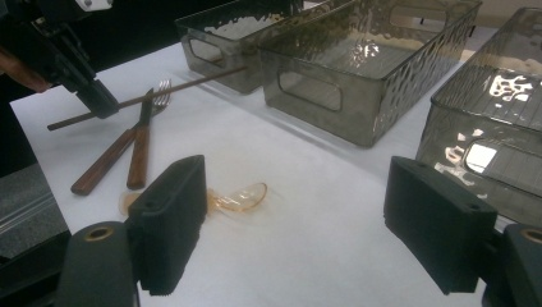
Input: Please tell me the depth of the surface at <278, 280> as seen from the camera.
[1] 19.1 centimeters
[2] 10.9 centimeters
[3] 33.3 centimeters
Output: [1]
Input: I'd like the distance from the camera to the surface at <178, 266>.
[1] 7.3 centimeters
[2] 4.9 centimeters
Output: [1]
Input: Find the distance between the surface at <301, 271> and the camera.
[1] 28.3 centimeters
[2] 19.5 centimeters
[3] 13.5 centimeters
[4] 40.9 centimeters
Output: [2]
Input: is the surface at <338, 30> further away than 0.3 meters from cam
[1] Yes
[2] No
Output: [1]
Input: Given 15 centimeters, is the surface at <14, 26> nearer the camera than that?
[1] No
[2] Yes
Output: [1]
